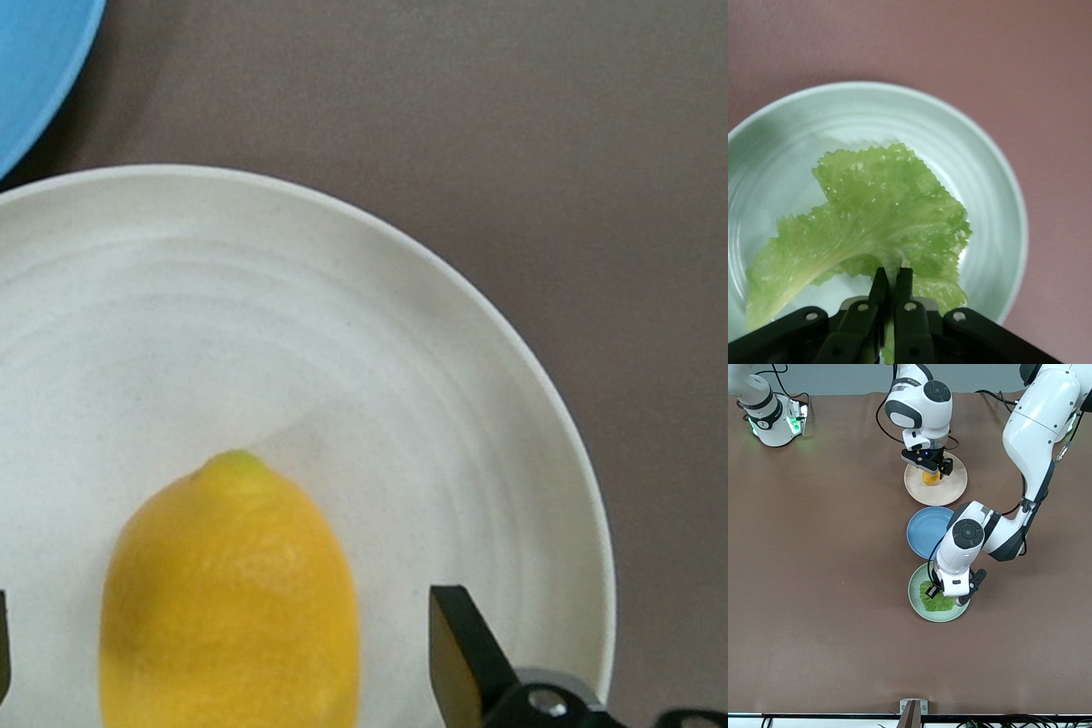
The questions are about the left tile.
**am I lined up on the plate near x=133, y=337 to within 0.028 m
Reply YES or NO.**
NO

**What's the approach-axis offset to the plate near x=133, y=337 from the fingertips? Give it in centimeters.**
That'd be 3.7 cm.

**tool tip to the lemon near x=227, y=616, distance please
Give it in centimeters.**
My estimate: 0.4 cm.

